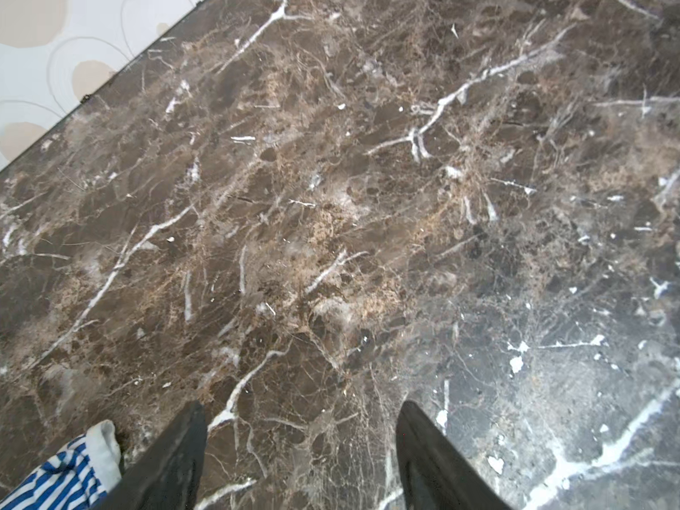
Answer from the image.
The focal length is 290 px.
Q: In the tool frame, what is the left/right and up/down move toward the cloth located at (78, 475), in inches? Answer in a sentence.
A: Pointing the fingers straight at the cloth calls for a shift of 6.5 in to the left and 5.7 in down.
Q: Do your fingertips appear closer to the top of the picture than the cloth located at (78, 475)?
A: Yes.
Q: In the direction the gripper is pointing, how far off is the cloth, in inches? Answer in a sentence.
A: The cloth lies ahead of the gripper tips, along the gripper axis, by 2.3 in.
